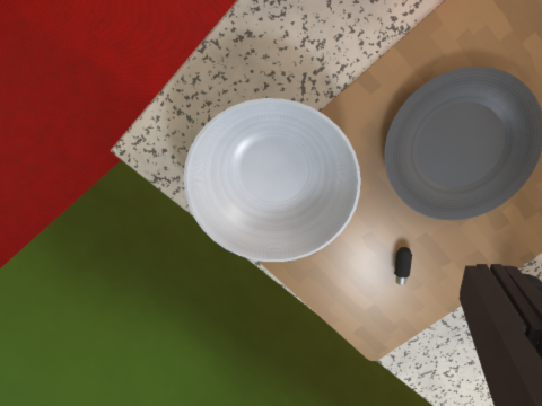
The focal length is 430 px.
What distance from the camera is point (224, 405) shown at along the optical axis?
26.46 inches

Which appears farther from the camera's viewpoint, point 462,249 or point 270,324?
point 270,324

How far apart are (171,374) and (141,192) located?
41.7 cm

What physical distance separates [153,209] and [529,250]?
0.697 metres

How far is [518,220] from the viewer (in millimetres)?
498

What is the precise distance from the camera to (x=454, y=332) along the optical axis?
1.888 feet

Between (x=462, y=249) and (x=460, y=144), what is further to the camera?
(x=462, y=249)

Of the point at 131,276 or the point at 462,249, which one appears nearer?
the point at 462,249

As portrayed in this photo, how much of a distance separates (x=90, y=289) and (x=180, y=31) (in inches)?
34.65

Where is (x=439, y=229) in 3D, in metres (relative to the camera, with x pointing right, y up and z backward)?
(0.206, -0.032, -0.507)

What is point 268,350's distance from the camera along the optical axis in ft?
2.801

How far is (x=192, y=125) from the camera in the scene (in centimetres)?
47.1

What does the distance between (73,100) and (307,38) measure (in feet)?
3.765

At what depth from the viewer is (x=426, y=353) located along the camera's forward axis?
0.593 metres

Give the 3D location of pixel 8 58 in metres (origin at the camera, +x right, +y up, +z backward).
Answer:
(-0.772, 0.429, -1.323)

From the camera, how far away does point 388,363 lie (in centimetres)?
60.3

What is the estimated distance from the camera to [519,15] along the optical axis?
40.5 cm
